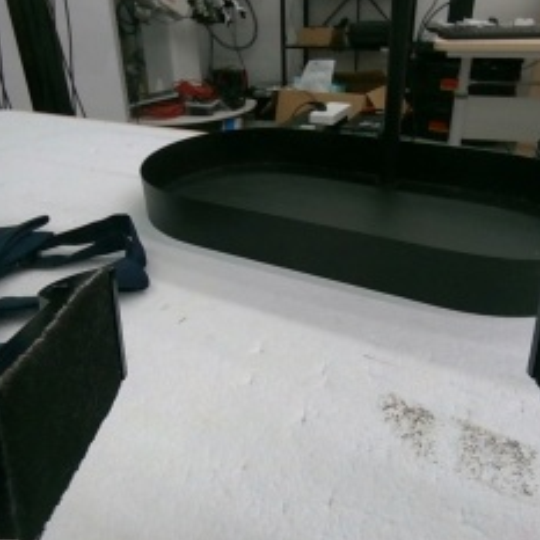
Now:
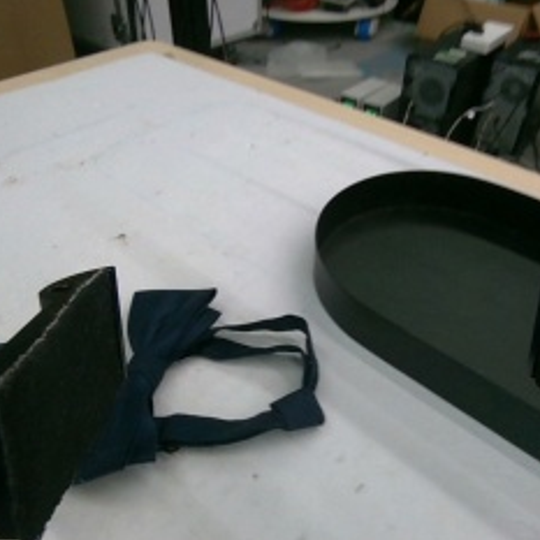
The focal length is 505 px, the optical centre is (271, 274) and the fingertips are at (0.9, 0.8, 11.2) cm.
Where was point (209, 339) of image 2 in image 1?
[41, 255]
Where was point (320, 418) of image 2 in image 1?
[146, 284]
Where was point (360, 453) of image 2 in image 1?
[183, 301]
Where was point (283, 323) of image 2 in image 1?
[111, 225]
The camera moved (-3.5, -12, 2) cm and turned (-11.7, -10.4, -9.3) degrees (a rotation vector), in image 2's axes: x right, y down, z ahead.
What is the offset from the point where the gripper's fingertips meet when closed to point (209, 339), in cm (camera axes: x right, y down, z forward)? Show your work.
Same point in image 1: (41, 255)
Lens distortion: small
Corrected for the turn = (41, 255) rotated by (11.7, 10.4, 9.3) degrees = (152, 125)
Parallax in y = 125 - 339 = -214 px
Pixels from centre = 125 - 274 = -149 px
Depth = (focal length · move down - pixels from centre · move ahead) / parallax = (505 · (-12) - (-149) · 2) / (-214) = (-6060 - (-298)) / (-214) = -5762 / (-214) = 26.9 cm
Right of the camera = (x - centre x) · depth / focal length = (209 - 271) · 26.9 / 505 = -3.3 cm
Down from the camera = (y - centre y) · depth / focal length = (339 - 274) · 26.9 / 505 = 3.5 cm
From the fingertips = (right, down, depth) - fingertips = (-3.3, 3.5, 26.9) - (0.9, 0.8, 11.2) = (-4.2, 2.7, 15.7) cm
Between the fingers? no
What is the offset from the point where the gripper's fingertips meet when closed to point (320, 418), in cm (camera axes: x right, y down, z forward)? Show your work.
Same point in image 1: (146, 284)
Lens distortion: small
Corrected for the turn = (146, 284) rotated by (11.7, 10.4, 9.3) degrees = (247, 168)
Parallax in y = 168 - 418 = -250 px
Pixels from centre = 168 - 274 = -106 px
Depth = (focal length · move down - pixels from centre · move ahead) / parallax = (505 · (-12) - (-106) · 2) / (-250) = (-6060 - (-212)) / (-250) = -5848 / (-250) = 23.4 cm
Right of the camera = (x - centre x) · depth / focal length = (320 - 271) · 23.4 / 505 = 2.3 cm
Down from the camera = (y - centre y) · depth / focal length = (418 - 274) · 23.4 / 505 = 6.7 cm
From the fingertips = (right, down, depth) - fingertips = (2.3, 6.7, 23.4) - (0.9, 0.8, 11.2) = (1.4, 5.9, 12.2) cm
Between the fingers? no
